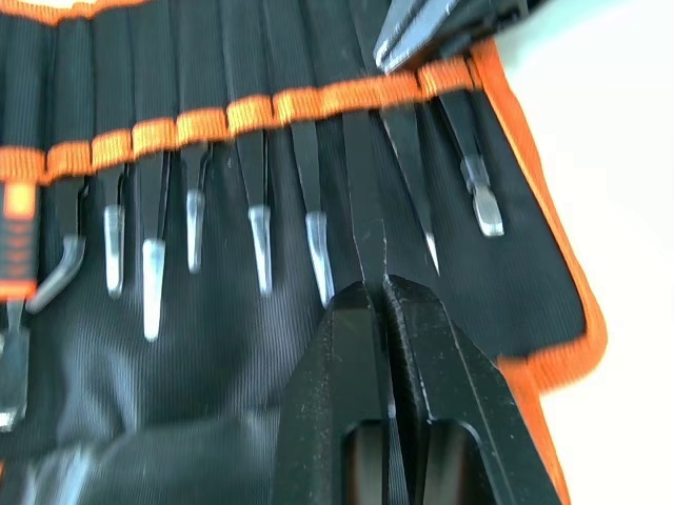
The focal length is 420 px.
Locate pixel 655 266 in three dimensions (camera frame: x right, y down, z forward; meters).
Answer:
(0.090, 0.005, 0.116)

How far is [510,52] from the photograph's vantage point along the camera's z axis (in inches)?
5.50

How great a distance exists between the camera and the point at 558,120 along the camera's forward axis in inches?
5.15

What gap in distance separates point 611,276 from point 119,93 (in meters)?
0.167

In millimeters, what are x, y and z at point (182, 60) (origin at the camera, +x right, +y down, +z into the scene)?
(-54, -66, 144)

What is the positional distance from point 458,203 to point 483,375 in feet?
0.242

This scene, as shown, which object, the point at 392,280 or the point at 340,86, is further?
the point at 340,86

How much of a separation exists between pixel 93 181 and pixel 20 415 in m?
0.072

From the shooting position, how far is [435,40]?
0.122 m

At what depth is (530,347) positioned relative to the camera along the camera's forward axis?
114 millimetres

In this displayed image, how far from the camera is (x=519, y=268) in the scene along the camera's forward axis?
119 millimetres

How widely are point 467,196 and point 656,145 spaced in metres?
0.062

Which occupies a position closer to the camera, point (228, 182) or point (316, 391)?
point (316, 391)

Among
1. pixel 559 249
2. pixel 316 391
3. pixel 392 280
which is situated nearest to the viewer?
pixel 316 391

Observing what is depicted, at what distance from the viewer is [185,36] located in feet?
0.484

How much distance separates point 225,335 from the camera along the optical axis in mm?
120

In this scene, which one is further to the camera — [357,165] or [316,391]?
[357,165]

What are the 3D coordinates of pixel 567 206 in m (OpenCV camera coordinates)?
(0.069, -0.013, 0.122)

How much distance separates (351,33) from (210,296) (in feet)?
0.333

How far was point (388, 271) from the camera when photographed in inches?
4.62

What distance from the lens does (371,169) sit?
126 mm

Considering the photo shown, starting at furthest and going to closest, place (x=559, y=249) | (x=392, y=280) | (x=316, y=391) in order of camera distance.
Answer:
(x=559, y=249), (x=392, y=280), (x=316, y=391)

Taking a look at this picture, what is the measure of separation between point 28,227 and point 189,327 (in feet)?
0.200
